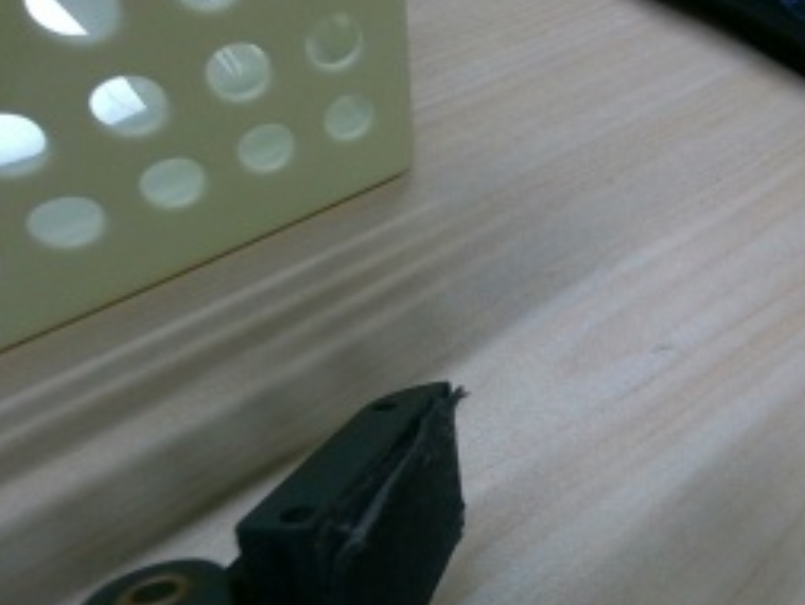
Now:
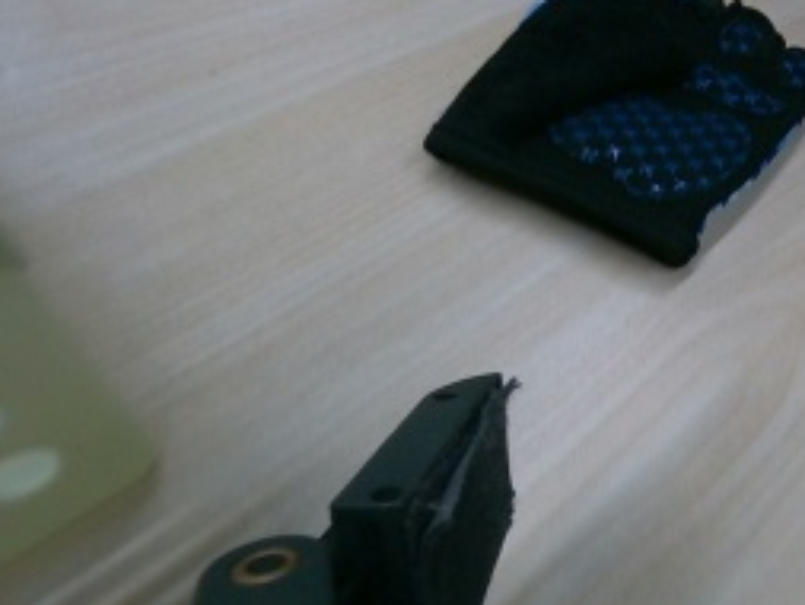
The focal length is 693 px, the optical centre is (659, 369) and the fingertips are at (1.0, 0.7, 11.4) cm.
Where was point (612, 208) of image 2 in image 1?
[779, 27]
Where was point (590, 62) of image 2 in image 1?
out of view
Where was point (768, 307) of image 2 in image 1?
out of view
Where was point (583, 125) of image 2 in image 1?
out of view
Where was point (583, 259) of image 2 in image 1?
[749, 72]
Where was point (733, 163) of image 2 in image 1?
out of view
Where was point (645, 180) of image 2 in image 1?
out of view
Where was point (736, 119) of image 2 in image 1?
out of view
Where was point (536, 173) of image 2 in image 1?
out of view
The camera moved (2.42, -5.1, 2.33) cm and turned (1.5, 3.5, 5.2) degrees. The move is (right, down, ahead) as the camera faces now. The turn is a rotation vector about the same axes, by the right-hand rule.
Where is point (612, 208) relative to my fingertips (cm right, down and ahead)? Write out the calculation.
Match in image 1: (779, 27)
Lens distortion: small
With the camera's turn undone = (779, 27) rotated by (-1.5, -3.5, -5.2) degrees = (705, 44)
Parallax in y = 44 − 208 = -164 px
Pixels from centre = 44 − 369 = -325 px
Depth = (focal length × move down − pixels from centre × move ahead) ÷ parallax = (693 × (-5.1) − (-325) × 2.33) ÷ (-164) = (-3534.3 − (-757.25)) ÷ (-164) = -2777.05 ÷ (-164) = 16.9 cm
Right of the camera = (x − centre x) × depth ÷ focal length = (612 − 659) × 16.9 ÷ 693 = -1.1 cm
Down from the camera = (y − centre y) × depth ÷ focal length = (208 − 369) × 16.9 ÷ 693 = -3.9 cm
Offset = (right, down, depth) − fingertips = (-1.1, -3.9, 16.9) − (1.0, 0.7, 11.4) = (-2.1, -4.6, 5.5) cm
Would the fingertips close on that exact spot? no
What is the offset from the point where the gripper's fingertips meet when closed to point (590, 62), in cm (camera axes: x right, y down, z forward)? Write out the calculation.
Match in image 1: out of view, so can't triangulate
Depth ≈ 18.9 cm
Right of the camera = (x − centre x) × depth ÷ focal length = (590 − 659) × 18.9 ÷ 693 = -1.9 cm
Down from the camera = (y − centre y) × depth ÷ focal length = (62 − 369) × 18.9 ÷ 693 = -8.4 cm
Offset = (right, down, depth) − fingertips = (-1.9, -8.4, 18.9) − (1.0, 0.7, 11.4) = (-2.9, -9.1, 7.5) cm
Would the fingertips close on that exact spot? no
